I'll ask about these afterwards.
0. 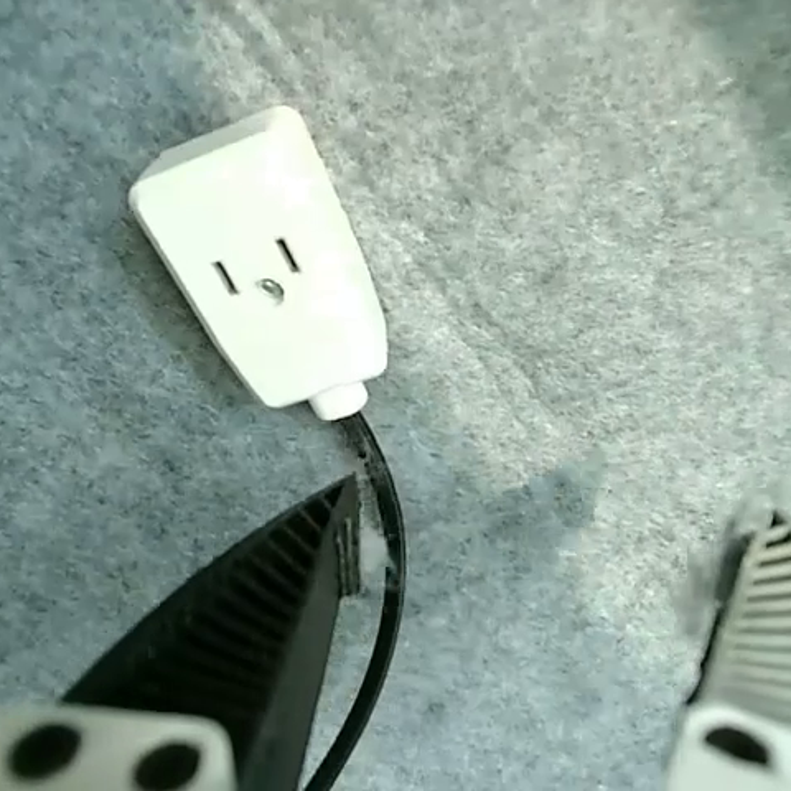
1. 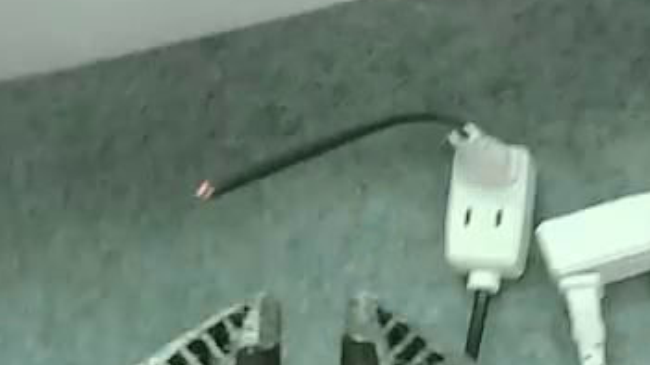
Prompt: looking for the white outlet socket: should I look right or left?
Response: right

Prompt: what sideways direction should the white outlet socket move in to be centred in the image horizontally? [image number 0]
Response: right

